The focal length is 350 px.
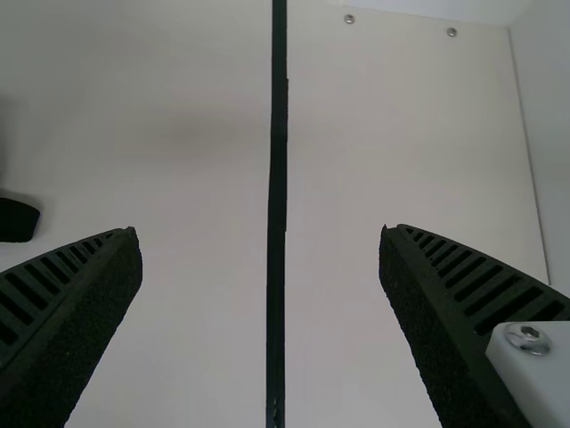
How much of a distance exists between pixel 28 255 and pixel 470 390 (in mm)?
378

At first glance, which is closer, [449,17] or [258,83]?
[258,83]

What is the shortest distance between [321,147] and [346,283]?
150 millimetres

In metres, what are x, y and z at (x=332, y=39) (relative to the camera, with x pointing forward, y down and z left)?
(0.427, -0.213, -0.058)

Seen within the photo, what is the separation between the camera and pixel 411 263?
0.302 feet

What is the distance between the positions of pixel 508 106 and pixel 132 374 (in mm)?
522

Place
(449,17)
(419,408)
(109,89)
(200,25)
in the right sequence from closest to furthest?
(419,408)
(109,89)
(200,25)
(449,17)

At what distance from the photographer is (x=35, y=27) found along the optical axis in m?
0.376

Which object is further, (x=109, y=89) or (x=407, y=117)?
(x=407, y=117)

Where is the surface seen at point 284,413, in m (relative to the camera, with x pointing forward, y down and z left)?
(0.320, 0.184, 0.001)

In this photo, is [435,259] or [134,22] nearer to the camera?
[435,259]

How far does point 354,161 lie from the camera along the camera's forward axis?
0.392 metres

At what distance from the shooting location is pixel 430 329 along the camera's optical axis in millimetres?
77

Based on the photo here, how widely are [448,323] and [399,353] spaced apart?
1.023 feet

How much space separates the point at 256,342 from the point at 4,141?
318 millimetres

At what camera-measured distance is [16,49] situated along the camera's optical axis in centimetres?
36.7

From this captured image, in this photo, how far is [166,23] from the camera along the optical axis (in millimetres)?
400

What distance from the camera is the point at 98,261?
92mm

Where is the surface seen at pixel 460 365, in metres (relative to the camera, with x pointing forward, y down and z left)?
(0.064, 0.028, -0.032)

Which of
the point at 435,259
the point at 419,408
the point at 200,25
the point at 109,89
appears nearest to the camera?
the point at 435,259

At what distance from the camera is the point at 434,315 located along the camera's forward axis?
0.076 m

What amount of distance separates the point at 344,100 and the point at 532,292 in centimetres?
36.5

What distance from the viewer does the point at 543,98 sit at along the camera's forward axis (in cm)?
41.3
